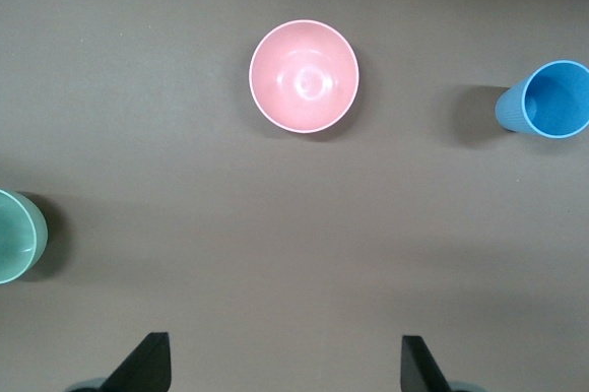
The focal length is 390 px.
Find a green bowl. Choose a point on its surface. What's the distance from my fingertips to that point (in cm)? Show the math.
Where the fingertips would meet: pixel (289, 343), depth ≈ 16.4 cm
Green bowl: pixel (7, 237), depth ≈ 56.7 cm
Forward = object depth - fingertip depth = 56.7 - 16.4 = 40.3 cm
Right of the fingertips ≈ -43.7 cm
Down from the fingertips ≈ -0.7 cm
Distance = √(forward² + right² + down²) = √(40.3² + (-43.7)² + (-0.7)²) = 59.4 cm
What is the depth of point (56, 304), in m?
0.592
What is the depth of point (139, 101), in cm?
54.8
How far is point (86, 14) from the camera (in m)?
0.536
